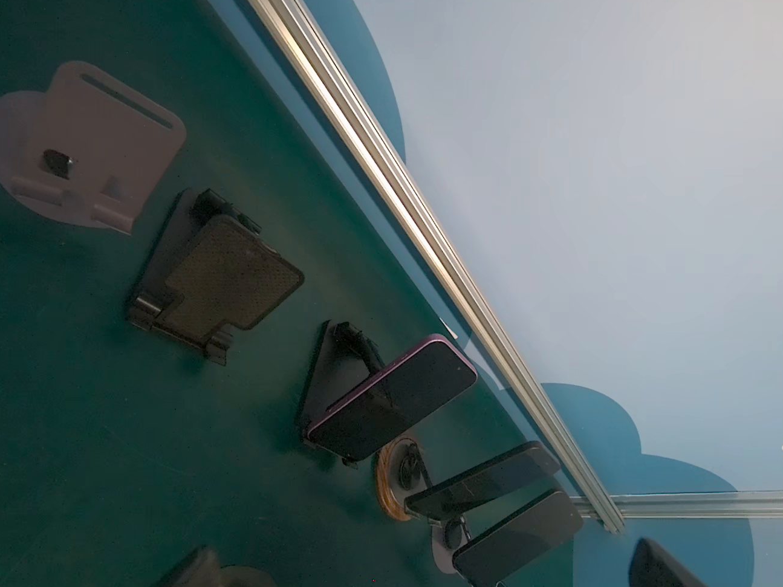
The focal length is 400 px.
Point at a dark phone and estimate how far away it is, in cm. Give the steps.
Location: (548, 520)
Edges: (463, 576), (573, 505)
Size in the image = √((573 − 463)² + (576 − 505)²) = 131 px
True size ≈ 14.3 cm
Depth = focal length × true size / size in the image = 400 × 14.3 / 131 = 43.7 cm
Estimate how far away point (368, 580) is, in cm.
39.6
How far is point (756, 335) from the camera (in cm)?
52.4
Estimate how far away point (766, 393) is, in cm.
59.3
